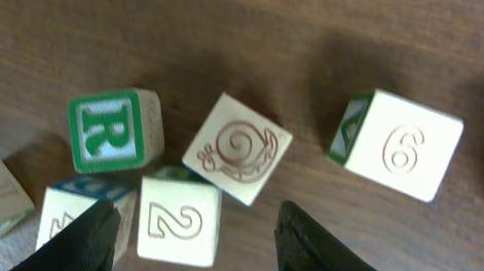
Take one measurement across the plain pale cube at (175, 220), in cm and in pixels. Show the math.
Actual span ≈ 3.0 cm
Edge pixels: (140, 217), (218, 224)
Span in the image = √((218 - 140)² + (224 - 217)²) = 78 px
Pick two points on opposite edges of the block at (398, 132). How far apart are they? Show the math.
Actual span ≈ 3.0 cm
Edge pixels: (378, 182), (412, 101)
Span in the image = √((412 - 378)² + (182 - 101)²) = 88 px
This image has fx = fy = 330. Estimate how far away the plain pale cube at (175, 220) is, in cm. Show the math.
Distance from the camera = focal length · actual span / span in the image = 330 · 3.0 / 78 = 12.7 cm
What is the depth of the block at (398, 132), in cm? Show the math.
Distance from the camera = focal length · actual span / span in the image = 330 · 3.0 / 88 = 11.2 cm
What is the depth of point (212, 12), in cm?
15.8
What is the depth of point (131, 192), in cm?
14.8
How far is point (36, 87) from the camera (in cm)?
17.0
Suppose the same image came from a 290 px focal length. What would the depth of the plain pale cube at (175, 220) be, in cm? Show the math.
Distance from the camera = focal length · actual span / span in the image = 290 · 3.0 / 78 = 11.2 cm
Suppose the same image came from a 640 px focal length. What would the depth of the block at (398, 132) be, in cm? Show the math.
Distance from the camera = focal length · actual span / span in the image = 640 · 3.0 / 88 = 21.8 cm
